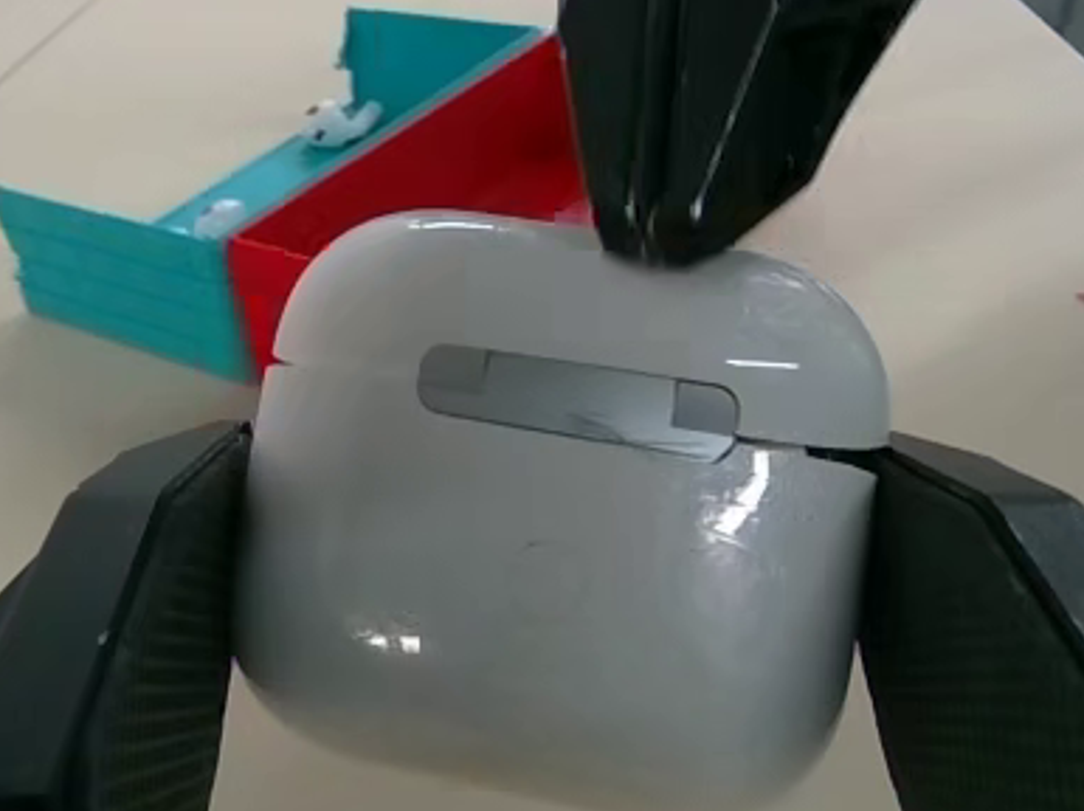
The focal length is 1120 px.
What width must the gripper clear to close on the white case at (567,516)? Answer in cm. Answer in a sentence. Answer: I'd put it at 5.0 centimeters.
